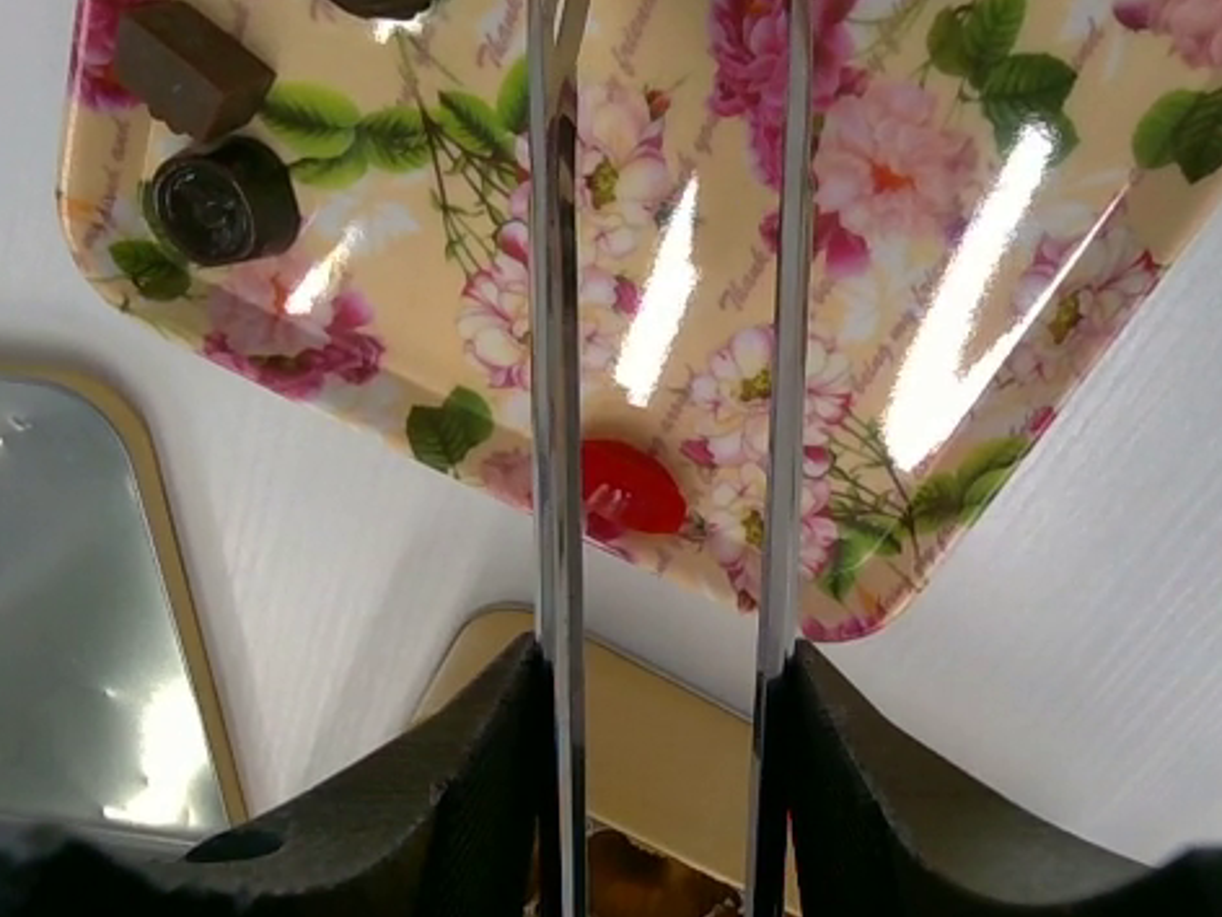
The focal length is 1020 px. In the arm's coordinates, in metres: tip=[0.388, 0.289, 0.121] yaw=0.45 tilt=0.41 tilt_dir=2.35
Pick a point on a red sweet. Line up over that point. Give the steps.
Red sweet: pixel (630, 490)
Where the gripper would land: (730, 408)
Error right in the picture ~ -0.022 m
Error up in the picture ~ -0.018 m
Picture right, in the arm's axes = (cos(yaw), sin(yaw)) = (cos(0.45), sin(0.45)) = (0.900, 0.435)
Picture up, in the arm's axes = (-sin(yaw), cos(yaw)) = (-0.435, 0.900)
Move = error right * picture right + error up * picture up = -0.022 * (0.900, 0.435) + (-0.018) * (-0.435, 0.900) = (-0.012, -0.026) m
New position = tip + move = (0.388, 0.289) + (-0.012, -0.026) = (0.376, 0.263) m
Distance to move = sqrt((-0.012)**2 + (-0.026)**2) = 0.029 m
Lined up before the move (within 0.02 m)? 0.029 >= 0.02, so no
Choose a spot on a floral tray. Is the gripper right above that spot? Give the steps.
Floral tray: pixel (1049, 84)
Where the gripper would land: (730, 408)
Error right in the picture ~ 0.059 m
Error up in the picture ~ 0.071 m
Picture right, in the arm's axes = (cos(yaw), sin(yaw)) = (cos(0.45), sin(0.45)) = (0.900, 0.435)
Picture up, in the arm's axes = (-sin(yaw), cos(yaw)) = (-0.435, 0.900)
Move = error right * picture right + error up * picture up = 0.059 * (0.900, 0.435) + 0.071 * (-0.435, 0.900) = (0.022, 0.090) m
New position = tip + move = (0.388, 0.289) + (0.022, 0.090) = (0.410, 0.379) m
Distance to move = sqrt(0.022**2 + 0.090**2) = 0.093 m
Lined up (within 0.02 m)? 0.093 >= 0.02, so no
